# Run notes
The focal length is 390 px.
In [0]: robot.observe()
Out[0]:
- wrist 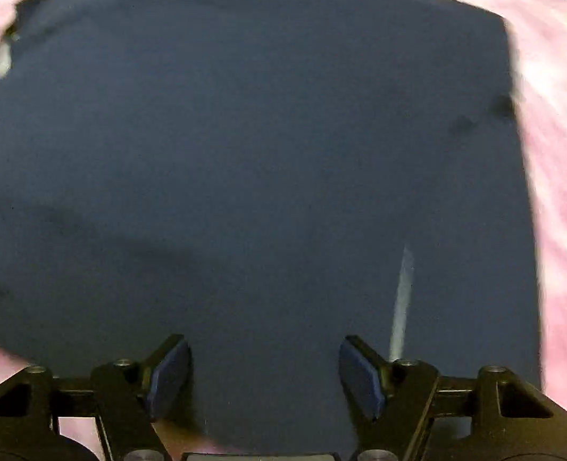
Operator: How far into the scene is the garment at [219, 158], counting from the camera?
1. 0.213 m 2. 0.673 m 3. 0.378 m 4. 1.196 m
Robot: 1
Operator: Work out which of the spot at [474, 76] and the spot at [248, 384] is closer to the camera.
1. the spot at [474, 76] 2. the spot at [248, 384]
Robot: 2
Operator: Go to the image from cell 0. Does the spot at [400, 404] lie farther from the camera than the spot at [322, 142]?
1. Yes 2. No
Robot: 2
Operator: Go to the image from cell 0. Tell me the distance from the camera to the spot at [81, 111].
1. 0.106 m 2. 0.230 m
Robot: 2
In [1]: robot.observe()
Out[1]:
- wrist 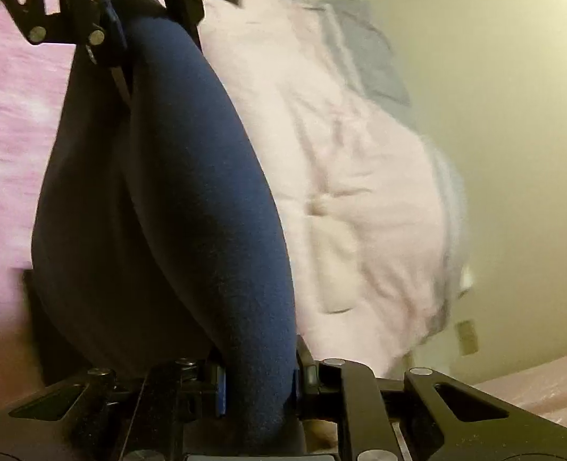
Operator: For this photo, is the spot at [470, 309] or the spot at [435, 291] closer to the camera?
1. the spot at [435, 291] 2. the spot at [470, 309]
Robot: 1
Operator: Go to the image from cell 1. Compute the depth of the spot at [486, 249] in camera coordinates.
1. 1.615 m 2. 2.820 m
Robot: 1
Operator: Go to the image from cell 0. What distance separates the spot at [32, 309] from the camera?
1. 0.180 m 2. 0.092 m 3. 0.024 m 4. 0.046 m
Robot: 1
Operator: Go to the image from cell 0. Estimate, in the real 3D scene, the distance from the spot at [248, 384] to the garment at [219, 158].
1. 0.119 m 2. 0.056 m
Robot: 1
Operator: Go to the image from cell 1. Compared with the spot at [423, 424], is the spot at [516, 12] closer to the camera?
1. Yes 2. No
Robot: 2
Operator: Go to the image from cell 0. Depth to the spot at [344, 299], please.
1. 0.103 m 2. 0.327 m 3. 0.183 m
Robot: 3
